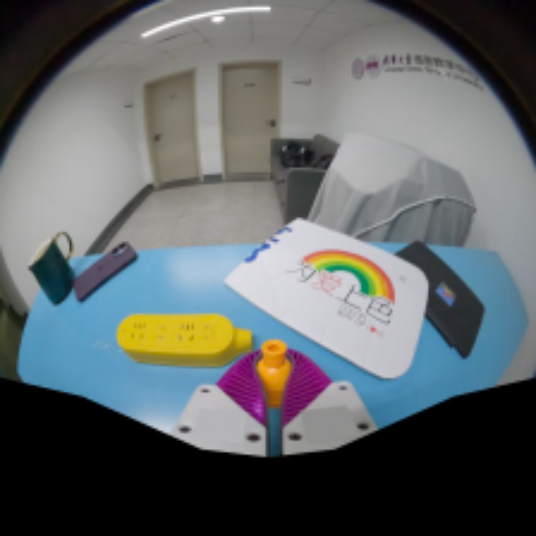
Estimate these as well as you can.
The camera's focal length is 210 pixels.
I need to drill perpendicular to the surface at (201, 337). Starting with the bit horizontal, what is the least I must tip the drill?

89°

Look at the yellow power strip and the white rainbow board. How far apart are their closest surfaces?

45 mm

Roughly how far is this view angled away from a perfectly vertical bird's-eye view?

48°

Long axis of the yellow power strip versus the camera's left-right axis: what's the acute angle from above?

5°

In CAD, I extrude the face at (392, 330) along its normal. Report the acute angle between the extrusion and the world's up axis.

4°

